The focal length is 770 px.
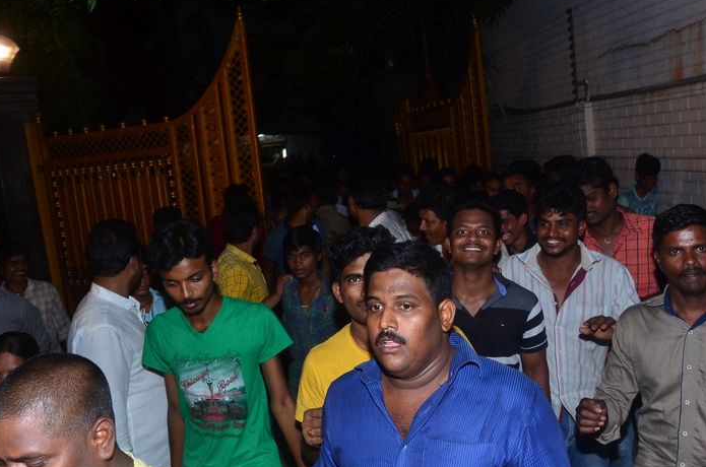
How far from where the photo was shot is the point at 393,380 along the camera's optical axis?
8.28ft

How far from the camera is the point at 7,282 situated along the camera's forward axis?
696 centimetres

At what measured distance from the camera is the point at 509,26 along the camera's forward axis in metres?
12.9

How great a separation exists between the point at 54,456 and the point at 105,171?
795cm

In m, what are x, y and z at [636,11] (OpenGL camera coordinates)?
(3.07, 2.40, -8.33)

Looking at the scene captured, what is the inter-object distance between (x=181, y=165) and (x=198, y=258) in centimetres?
582

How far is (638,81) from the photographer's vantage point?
8.39m

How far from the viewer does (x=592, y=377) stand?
14.2ft

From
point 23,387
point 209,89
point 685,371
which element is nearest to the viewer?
point 23,387

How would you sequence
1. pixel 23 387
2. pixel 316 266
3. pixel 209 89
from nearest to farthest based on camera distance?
pixel 23 387
pixel 316 266
pixel 209 89

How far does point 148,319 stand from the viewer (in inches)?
216

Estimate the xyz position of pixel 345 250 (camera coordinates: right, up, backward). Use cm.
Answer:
(-3, -8, -363)

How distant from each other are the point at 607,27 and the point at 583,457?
6.31 m

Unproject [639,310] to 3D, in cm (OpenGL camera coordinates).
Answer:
(132, -35, -350)

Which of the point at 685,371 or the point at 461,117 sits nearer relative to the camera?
the point at 685,371

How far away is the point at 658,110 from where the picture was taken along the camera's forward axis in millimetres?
7917

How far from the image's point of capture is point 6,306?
584cm

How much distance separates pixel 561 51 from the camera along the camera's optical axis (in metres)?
10.7

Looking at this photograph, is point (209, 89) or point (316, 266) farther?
point (209, 89)

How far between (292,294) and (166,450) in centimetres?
162

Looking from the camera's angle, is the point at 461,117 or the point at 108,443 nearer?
the point at 108,443

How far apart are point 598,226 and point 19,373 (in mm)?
4411

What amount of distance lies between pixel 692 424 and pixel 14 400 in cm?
265
